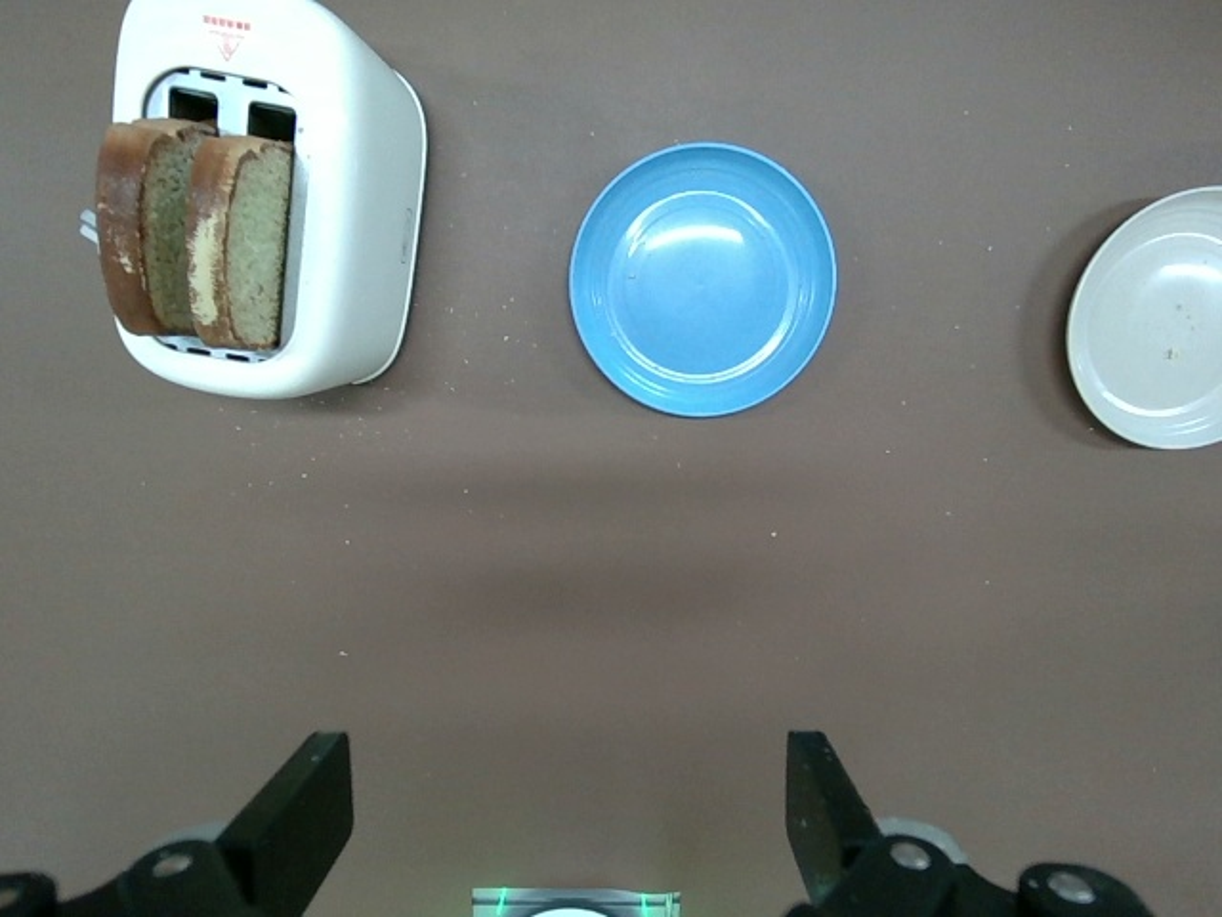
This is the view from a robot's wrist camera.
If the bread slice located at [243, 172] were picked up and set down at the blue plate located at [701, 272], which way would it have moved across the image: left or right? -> right
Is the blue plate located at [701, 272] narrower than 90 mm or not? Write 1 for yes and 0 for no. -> 0
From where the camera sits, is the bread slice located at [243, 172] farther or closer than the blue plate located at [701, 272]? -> closer
